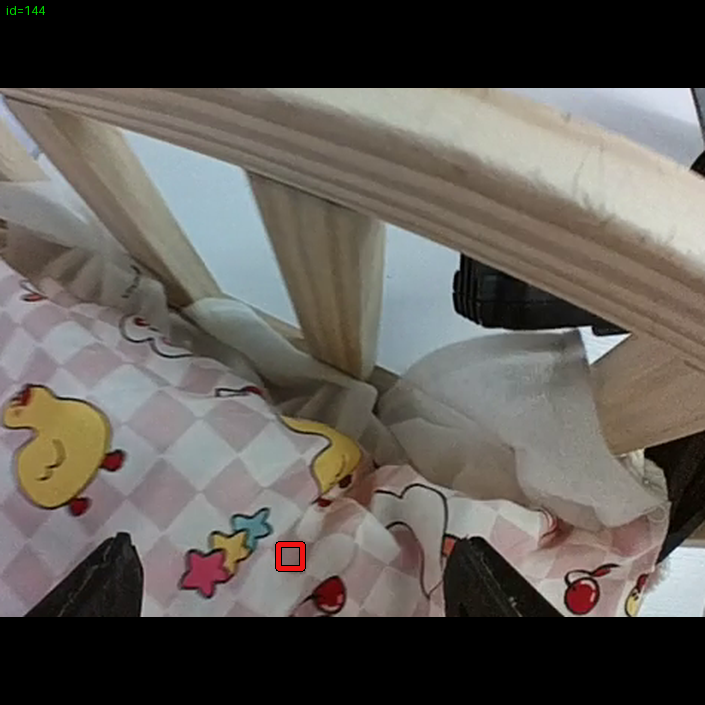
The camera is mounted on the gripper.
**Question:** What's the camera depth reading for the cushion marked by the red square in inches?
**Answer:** 5.3

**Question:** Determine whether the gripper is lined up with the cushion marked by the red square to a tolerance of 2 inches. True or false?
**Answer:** True

